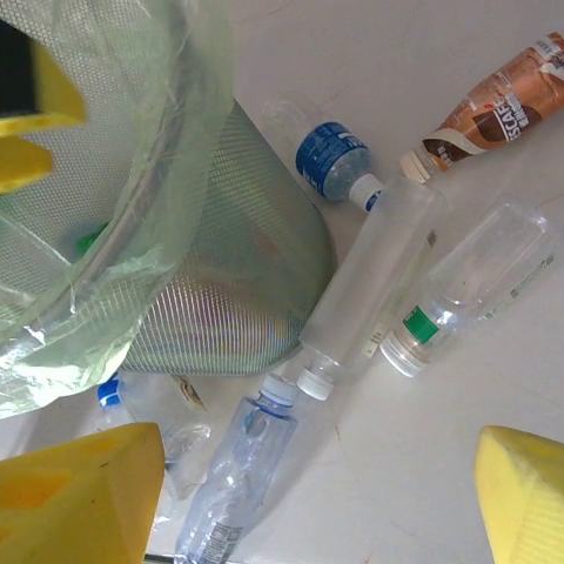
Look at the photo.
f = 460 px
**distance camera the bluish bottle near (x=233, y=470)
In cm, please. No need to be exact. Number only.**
41

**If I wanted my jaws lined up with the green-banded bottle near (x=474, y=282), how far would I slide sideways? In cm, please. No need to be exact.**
right 12

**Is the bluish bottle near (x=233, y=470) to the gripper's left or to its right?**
left

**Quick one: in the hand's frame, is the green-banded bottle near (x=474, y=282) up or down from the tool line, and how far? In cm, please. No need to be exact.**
down 9

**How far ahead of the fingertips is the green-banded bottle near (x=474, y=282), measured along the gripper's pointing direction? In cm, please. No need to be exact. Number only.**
25

